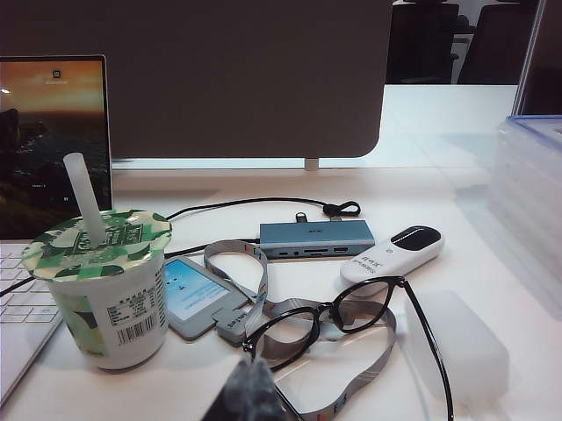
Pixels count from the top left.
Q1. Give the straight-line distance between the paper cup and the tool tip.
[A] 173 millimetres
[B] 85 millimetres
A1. [A]

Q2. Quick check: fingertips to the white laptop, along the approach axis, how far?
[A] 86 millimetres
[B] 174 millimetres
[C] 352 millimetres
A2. [C]

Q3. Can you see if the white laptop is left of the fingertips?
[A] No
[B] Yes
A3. [B]

